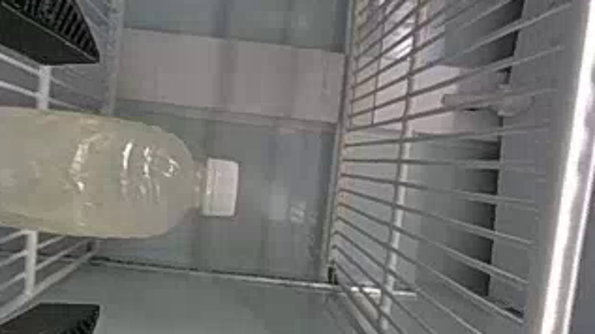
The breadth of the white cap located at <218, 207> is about 17 mm.
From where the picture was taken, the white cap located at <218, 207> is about 215 mm away.
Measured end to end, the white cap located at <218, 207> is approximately 29 mm.
